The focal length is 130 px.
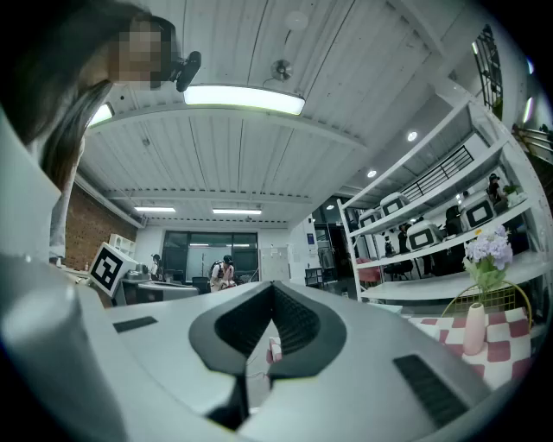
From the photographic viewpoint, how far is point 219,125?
1544 millimetres

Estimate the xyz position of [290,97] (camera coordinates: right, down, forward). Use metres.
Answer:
(0.157, -1.203, 1.016)

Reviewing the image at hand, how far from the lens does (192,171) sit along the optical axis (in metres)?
2.282

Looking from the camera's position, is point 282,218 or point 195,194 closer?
point 195,194

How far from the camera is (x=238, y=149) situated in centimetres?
199.5

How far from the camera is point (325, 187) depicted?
9.828 ft

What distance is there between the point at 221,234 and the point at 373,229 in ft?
15.939

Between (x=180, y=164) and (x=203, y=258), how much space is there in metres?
3.490

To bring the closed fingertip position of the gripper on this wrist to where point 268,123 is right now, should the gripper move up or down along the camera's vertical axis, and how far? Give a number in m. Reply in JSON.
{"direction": "up", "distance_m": 1.410}

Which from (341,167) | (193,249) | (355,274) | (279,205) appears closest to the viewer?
(355,274)

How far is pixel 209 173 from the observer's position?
239.8 cm

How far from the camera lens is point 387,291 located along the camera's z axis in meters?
1.120

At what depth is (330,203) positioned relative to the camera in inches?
251.23

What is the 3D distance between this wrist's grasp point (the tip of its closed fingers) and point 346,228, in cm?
189.8

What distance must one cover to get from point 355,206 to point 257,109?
1.878 metres

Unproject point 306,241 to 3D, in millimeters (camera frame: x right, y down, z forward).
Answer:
(1255, 895, 5106)

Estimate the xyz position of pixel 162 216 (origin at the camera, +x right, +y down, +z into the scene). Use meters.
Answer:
(-4.046, -0.100, 3.870)

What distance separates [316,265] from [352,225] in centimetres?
322.1

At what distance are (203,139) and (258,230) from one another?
367.3 centimetres

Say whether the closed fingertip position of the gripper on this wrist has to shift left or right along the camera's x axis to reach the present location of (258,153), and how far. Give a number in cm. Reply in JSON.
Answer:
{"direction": "left", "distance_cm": 27.2}

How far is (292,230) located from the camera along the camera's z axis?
5109 millimetres

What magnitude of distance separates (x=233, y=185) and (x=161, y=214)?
10.747 feet

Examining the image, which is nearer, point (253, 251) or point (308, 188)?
point (308, 188)

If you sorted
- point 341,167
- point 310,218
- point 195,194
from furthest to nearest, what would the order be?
point 310,218 > point 195,194 > point 341,167

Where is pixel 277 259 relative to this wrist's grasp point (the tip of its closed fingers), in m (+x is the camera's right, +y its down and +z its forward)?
(0.103, 1.324, 4.215)

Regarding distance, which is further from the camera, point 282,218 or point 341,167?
point 282,218

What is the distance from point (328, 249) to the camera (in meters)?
5.320
